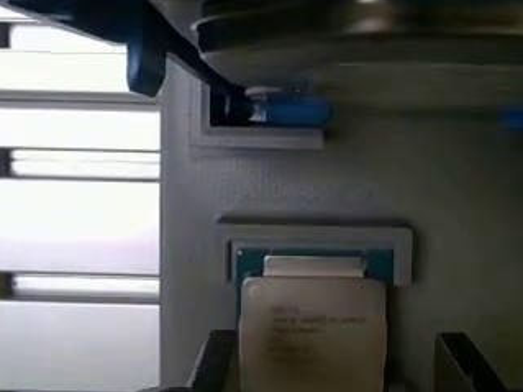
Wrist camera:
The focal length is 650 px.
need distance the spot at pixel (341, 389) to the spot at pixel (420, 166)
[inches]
3 inches
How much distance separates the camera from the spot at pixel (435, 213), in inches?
8 inches
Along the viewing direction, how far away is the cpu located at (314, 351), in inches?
7 inches
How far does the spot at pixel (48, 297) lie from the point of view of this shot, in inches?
8 inches
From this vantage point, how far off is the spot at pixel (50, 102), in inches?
8 inches
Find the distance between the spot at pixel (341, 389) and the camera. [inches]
7 inches
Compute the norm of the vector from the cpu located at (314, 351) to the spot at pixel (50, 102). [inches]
4 inches
